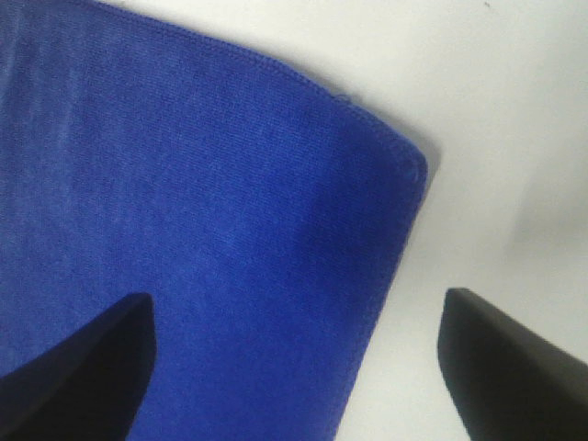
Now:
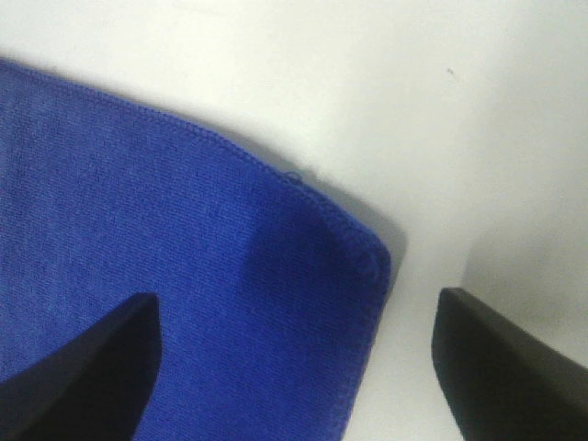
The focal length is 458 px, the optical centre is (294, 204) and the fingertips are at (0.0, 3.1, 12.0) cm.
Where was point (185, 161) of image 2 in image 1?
[244, 87]
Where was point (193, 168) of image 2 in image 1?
[251, 94]
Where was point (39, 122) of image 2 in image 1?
[108, 53]
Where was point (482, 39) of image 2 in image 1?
out of view
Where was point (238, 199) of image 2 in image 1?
[291, 121]
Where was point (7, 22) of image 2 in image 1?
out of view
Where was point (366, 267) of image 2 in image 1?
[408, 172]
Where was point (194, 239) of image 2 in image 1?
[250, 157]
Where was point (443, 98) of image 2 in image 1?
[480, 29]
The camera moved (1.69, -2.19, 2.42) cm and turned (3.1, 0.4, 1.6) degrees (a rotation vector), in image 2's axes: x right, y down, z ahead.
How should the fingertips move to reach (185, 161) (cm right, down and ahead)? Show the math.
Same point in image 1: (244, 87)
Lens distortion: small
Without the rotation = (244, 87) rotated by (-3.1, -0.4, -1.6) degrees = (239, 114)
Shift in x = 239 - 185 = 54 px
Pixels from centre = 239 - 294 = -55 px
Depth = (focal length × move right - pixels from centre × move ahead) / shift = (458 × 1.69 - (-55) × 2.42) / 54 = (774.02 - (-133.1)) / 54 = 907.12 / 54 = 16.8 cm
Right of the camera = (x - centre x) × depth / focal length = (185 - 294) × 16.8 / 458 = -4.0 cm
Down from the camera = (y - centre y) × depth / focal length = (161 - 204) × 16.8 / 458 = -1.6 cm
Offset = (right, down, depth) - fingertips = (-4.0, -1.6, 16.8) - (0.0, 3.1, 12.0) = (-4.0, -4.7, 4.8) cm
Between the fingers? no
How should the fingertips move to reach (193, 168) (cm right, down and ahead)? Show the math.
Same point in image 1: (251, 94)
Lens distortion: small
Without the rotation = (251, 94) rotated by (-3.1, -0.4, -1.6) degrees = (246, 121)
Shift in x = 246 - 193 = 53 px
Pixels from centre = 246 - 294 = -48 px
Depth = (focal length × move right - pixels from centre × move ahead) / shift = (458 × 1.69 - (-48) × 2.42) / 53 = (774.02 - (-116.16)) / 53 = 890.18 / 53 = 16.8 cm
Right of the camera = (x - centre x) × depth / focal length = (193 - 294) × 16.8 / 458 = -3.7 cm
Down from the camera = (y - centre y) × depth / focal length = (168 - 204) × 16.8 / 458 = -1.3 cm
Offset = (right, down, depth) - fingertips = (-3.7, -1.3, 16.8) - (0.0, 3.1, 12.0) = (-3.7, -4.4, 4.8) cm
Between the fingers? no
